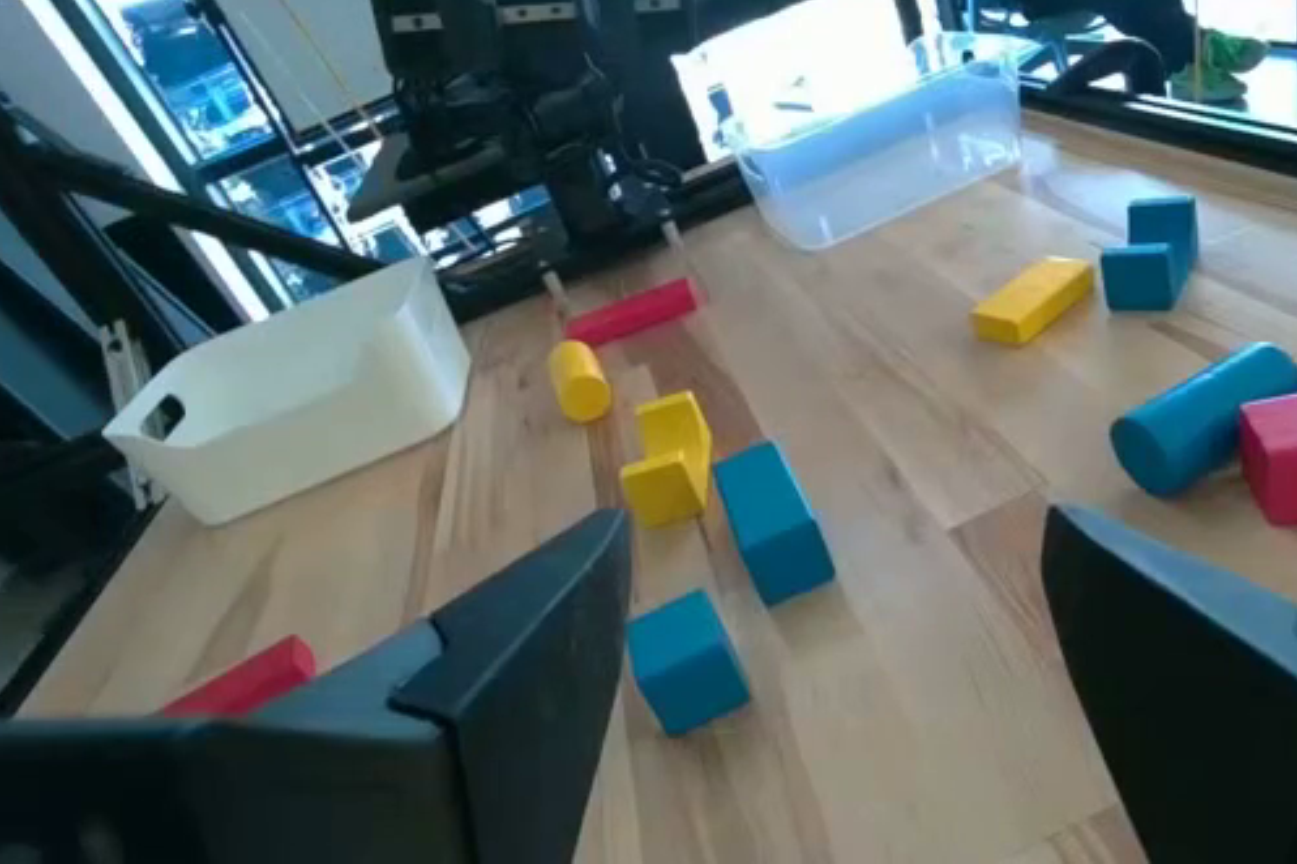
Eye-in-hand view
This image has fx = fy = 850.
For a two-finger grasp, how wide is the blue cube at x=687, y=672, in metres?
roughly 0.032 m
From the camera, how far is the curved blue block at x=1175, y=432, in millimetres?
roughly 288 mm
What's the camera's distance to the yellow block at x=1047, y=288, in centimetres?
roughly 42.0 cm
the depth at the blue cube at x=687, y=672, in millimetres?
roughly 272 mm
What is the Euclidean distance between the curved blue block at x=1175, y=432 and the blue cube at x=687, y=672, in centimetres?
roughly 18.3 cm
